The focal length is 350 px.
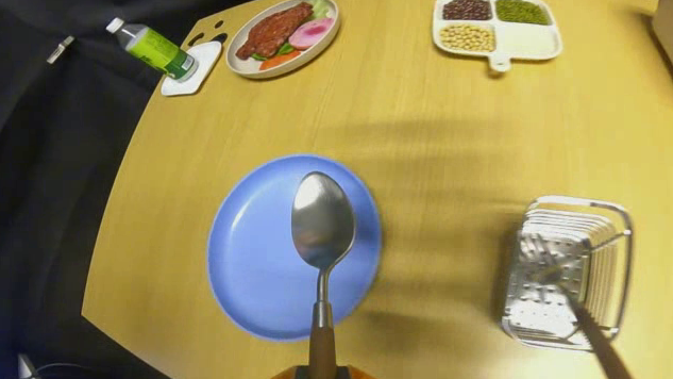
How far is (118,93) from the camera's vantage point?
0.89m

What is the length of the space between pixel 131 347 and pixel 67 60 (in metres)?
0.92

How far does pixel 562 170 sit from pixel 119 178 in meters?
0.68

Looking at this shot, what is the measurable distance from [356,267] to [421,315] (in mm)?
77

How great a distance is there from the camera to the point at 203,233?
1.362ft

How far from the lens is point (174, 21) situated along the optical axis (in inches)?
30.28

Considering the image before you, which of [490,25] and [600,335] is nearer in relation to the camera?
[600,335]

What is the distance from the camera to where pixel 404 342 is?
0.876 feet

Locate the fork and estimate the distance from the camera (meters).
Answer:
(594, 341), 0.133 meters

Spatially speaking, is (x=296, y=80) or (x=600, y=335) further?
(x=296, y=80)

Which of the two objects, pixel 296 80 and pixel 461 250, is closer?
pixel 461 250

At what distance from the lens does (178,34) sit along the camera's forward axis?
0.81 m

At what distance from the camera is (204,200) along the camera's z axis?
438 millimetres

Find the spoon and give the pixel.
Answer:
(321, 249)

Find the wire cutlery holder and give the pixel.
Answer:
(568, 270)

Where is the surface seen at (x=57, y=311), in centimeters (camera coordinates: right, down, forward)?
(-85.8, 38.8, 74.9)

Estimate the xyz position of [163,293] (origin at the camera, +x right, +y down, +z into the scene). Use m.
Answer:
(-0.235, 0.154, 0.409)

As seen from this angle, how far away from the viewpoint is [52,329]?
2.371 feet

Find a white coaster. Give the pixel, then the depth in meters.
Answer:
(199, 71), 0.584 meters

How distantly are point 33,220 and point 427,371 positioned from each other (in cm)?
104.7

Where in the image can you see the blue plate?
(254,265)

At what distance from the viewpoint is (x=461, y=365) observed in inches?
9.41
